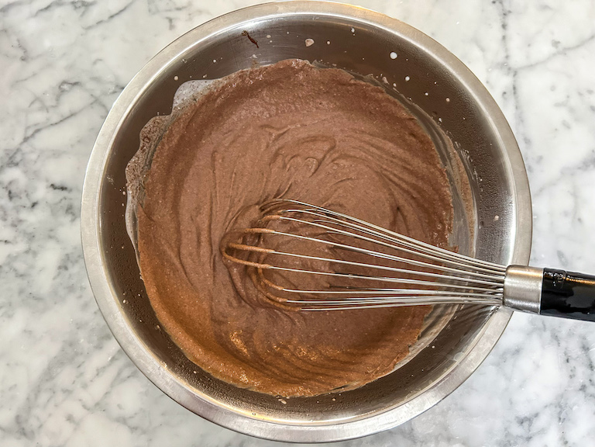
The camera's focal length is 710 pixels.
- Does a 33 cm opening suffice to grasp the brown batter swirl across its width?
- yes
- Along the viewing direction, how far away is the brown batter swirl? In centimeters, please.
- I'd say 41.0 cm.
